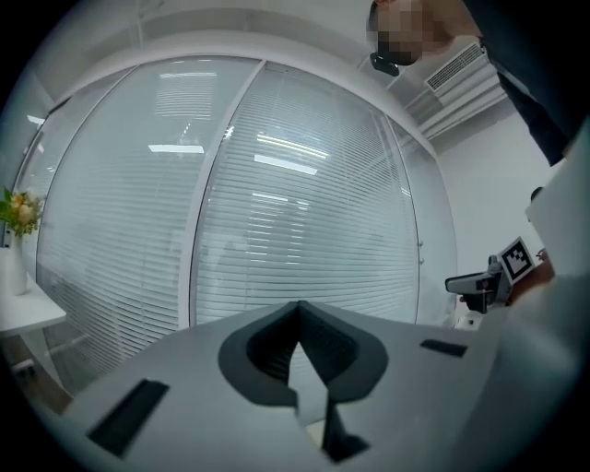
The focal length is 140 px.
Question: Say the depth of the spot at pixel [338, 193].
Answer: about 45.9 centimetres

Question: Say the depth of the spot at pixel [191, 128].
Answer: about 31.4 centimetres

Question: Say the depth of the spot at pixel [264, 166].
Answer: about 38.4 centimetres

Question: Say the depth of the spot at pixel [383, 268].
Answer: about 48.5 centimetres

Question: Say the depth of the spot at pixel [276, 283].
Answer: about 35.8 centimetres

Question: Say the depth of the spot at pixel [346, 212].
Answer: about 45.7 centimetres

